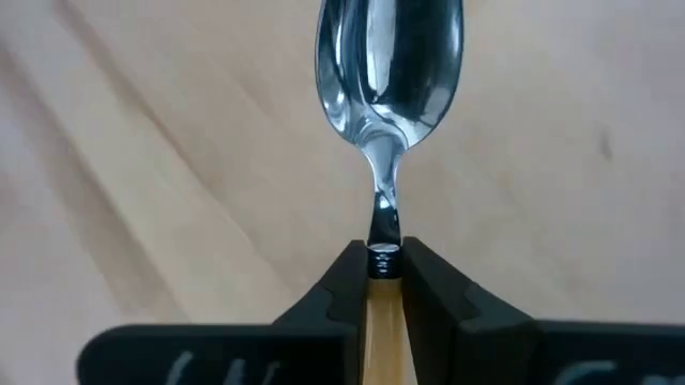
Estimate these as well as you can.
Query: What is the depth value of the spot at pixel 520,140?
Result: It's about 6.0 inches away.
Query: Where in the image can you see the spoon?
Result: 390,64
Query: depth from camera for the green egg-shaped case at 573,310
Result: This image doesn't seem to have a green egg-shaped case in it.
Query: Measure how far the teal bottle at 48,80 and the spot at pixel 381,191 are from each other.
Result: I can't see the teal bottle here.
